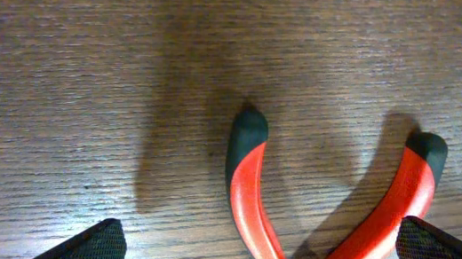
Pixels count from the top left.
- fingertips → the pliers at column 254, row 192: 0.6 in
